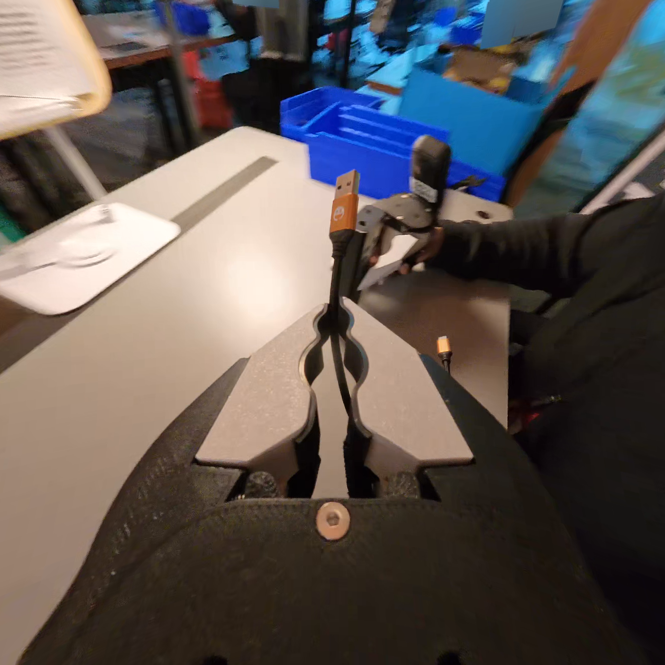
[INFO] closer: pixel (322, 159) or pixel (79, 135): pixel (322, 159)
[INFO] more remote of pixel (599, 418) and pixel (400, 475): pixel (599, 418)
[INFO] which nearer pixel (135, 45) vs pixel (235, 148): pixel (235, 148)
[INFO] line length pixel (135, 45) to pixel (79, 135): 1.386 m
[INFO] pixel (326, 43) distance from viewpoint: 4.017 m
